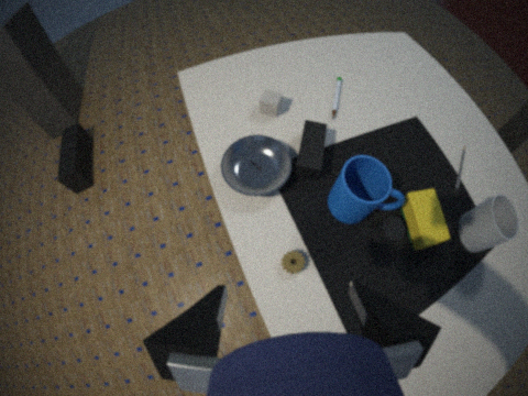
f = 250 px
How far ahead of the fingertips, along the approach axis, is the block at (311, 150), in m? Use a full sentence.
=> The fingertips would draw level with the block at (311, 150) after a forward move of 0.283 meters.
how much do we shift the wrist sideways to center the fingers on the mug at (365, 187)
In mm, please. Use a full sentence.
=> The sideways correction needed to align the end effector with the mug at (365, 187) is 143 millimeters right.
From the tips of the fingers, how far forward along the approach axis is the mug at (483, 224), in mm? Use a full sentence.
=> For the fingertips to be even with the mug at (483, 224), the arm must advance 167 millimeters.
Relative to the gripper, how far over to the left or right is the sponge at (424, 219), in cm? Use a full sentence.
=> Laterally, the sponge at (424, 219) lies away from the gripper tips by 22.8 centimeters right.
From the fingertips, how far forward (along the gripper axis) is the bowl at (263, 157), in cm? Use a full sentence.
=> To be level with the bowl at (263, 157), the gripper must still advance 30.9 centimeters.
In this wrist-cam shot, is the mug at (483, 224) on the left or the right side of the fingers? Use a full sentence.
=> Compared with the jaws, the mug at (483, 224) is off to the right.
